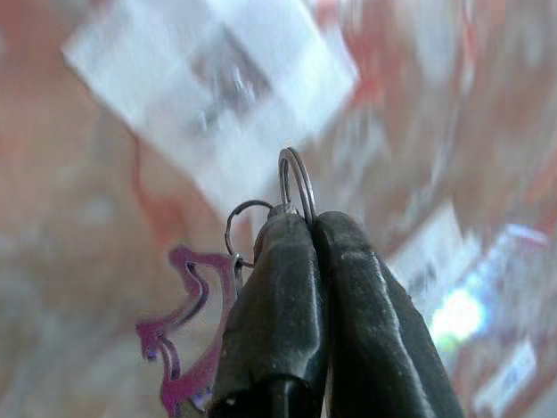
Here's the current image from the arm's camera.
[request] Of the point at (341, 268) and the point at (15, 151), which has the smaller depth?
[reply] point at (341, 268)
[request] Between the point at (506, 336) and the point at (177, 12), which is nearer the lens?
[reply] point at (177, 12)
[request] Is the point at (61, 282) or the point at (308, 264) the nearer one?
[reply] point at (308, 264)
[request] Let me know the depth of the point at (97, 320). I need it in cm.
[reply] 18.0
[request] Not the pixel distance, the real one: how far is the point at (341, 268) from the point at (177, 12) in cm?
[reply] 12.5
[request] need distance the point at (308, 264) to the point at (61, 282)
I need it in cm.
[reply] 14.4
